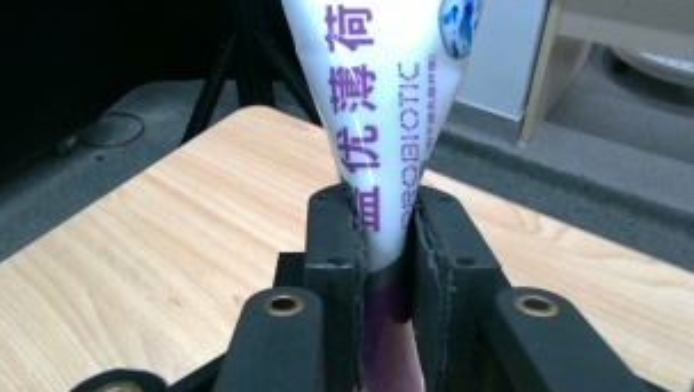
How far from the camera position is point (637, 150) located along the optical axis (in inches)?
53.71

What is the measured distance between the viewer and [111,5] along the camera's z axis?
136.8 centimetres

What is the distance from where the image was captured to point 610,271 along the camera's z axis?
0.326 metres

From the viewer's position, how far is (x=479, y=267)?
0.252 ft

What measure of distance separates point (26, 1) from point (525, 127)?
1324 millimetres

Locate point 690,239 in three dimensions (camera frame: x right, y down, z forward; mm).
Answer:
(773, 98, 1130)

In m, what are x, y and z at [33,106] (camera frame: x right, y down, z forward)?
(-0.850, -0.242, 1.317)

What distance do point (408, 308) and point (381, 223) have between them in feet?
0.063

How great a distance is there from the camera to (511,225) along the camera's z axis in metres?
0.360

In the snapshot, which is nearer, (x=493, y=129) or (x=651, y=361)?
(x=651, y=361)

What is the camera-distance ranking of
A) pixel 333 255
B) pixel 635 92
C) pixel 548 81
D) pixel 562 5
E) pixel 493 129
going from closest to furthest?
1. pixel 333 255
2. pixel 562 5
3. pixel 548 81
4. pixel 493 129
5. pixel 635 92

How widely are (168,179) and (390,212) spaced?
1.174 ft

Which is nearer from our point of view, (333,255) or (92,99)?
(333,255)

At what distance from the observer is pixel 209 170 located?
418 millimetres

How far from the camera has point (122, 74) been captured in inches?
58.91

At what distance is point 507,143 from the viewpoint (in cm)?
142.0

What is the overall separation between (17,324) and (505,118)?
4.310ft

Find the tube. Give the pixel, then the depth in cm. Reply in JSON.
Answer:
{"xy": [385, 58], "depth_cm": 7.9}
